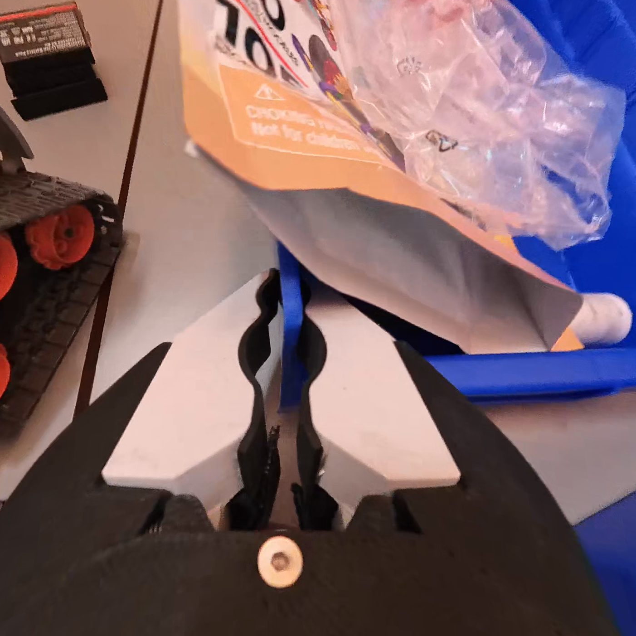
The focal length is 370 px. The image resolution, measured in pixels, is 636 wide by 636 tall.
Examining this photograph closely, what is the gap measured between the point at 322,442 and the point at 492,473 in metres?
0.030

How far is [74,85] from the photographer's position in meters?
0.217

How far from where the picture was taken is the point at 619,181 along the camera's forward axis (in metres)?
0.217

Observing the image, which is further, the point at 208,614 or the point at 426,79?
the point at 426,79

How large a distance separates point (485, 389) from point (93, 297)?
18.9cm

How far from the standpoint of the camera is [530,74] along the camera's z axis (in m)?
0.197

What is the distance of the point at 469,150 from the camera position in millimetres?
175

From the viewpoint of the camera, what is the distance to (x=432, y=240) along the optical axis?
0.116 metres

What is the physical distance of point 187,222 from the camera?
0.212 metres

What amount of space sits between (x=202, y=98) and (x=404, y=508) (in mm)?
85

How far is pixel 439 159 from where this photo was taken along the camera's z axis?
0.165m

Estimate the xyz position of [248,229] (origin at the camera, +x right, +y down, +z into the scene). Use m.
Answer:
(-0.044, -0.054, 0.218)

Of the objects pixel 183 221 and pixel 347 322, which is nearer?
pixel 347 322

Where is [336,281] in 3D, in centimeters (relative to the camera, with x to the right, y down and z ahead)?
(0.4, -1.0, 10.1)

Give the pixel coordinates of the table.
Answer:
[187, 232]

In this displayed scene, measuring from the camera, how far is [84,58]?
8.27 inches

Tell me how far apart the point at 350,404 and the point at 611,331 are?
188mm
